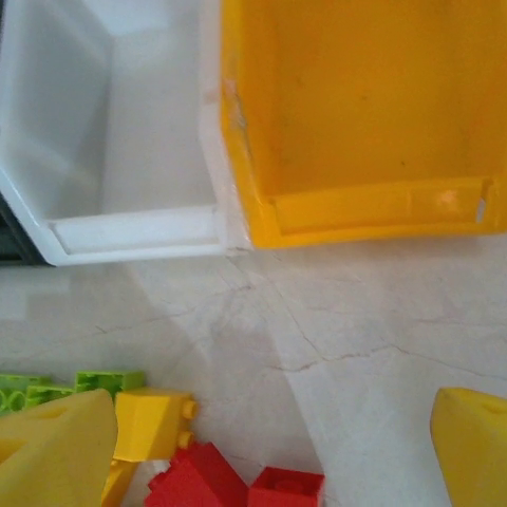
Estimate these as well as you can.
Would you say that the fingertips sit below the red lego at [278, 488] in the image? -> No.
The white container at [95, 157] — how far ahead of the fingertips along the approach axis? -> 19.9 cm.
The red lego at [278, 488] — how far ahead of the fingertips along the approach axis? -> 5.5 cm.
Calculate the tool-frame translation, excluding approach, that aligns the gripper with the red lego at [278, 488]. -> Right 0.4 cm, then down 10.8 cm.
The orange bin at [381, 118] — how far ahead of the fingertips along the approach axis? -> 17.5 cm.
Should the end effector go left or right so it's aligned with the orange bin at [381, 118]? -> Right.
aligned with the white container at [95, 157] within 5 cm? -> No.
